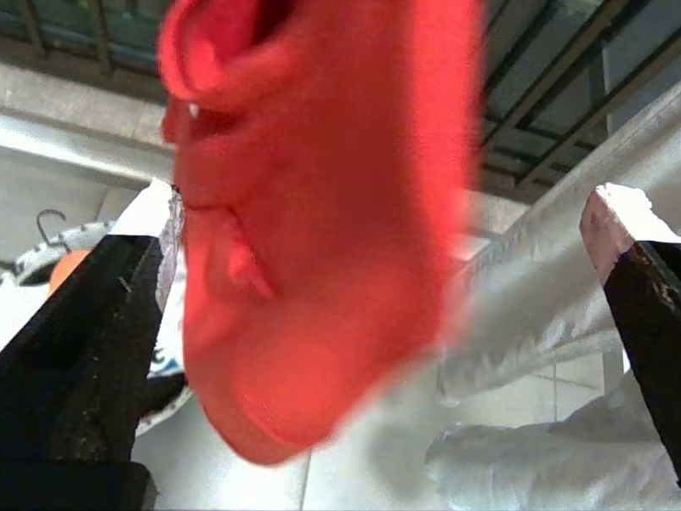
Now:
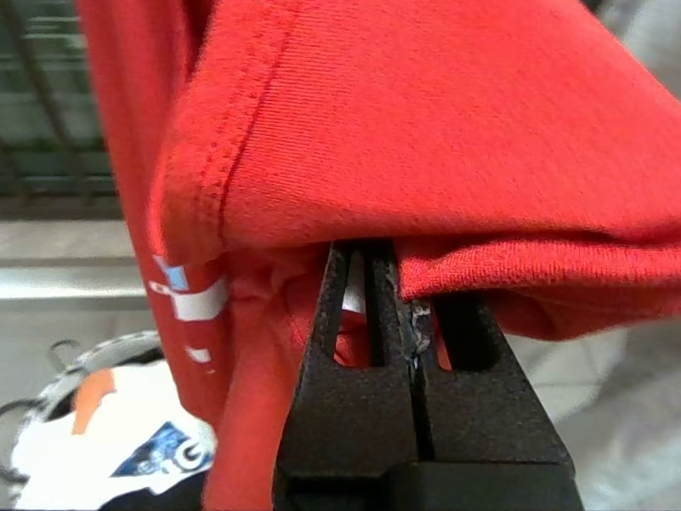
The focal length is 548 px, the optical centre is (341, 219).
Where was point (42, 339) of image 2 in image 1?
[28, 195]
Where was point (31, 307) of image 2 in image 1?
[23, 159]
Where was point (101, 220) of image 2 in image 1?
[115, 93]
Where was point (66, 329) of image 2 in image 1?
[54, 191]
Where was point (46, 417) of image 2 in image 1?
[20, 281]
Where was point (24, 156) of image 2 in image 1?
[47, 3]
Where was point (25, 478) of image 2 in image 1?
out of view
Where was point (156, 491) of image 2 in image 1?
hidden
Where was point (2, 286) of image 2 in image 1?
out of view
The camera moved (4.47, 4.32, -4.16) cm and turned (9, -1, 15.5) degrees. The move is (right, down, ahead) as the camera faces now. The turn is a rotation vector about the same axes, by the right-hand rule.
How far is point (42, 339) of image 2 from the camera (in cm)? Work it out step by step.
Same point in image 1: (28, 195)
Lens distortion: small
Without the rotation = (28, 195) rotated by (-9, 1, -15.5) degrees = (52, 364)
Shift in y = 364 - 339 = 25 px
Pixels from centre = 364 - 219 = 145 px
Depth = (focal length * move down - pixels from centre * move ahead) / shift = (548 * 4.32 - 145 * (-4.16)) / 25 = (2367.36 - (-603.2)) / 25 = 2970.56 / 25 = 118.8 cm
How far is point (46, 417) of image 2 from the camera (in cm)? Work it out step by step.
Same point in image 1: (20, 281)
Lens distortion: small
Without the rotation = (20, 281) rotated by (-9, 1, -15.5) degrees = (60, 455)
Shift in y = 455 - 417 = 38 px
Pixels from centre = 455 - 219 = 236 px
Depth = (focal length * move down - pixels from centre * move ahead) / shift = (548 * 4.32 - 236 * (-4.16)) / 38 = (2367.36 - (-981.76)) / 38 = 3349.12 / 38 = 88.1 cm
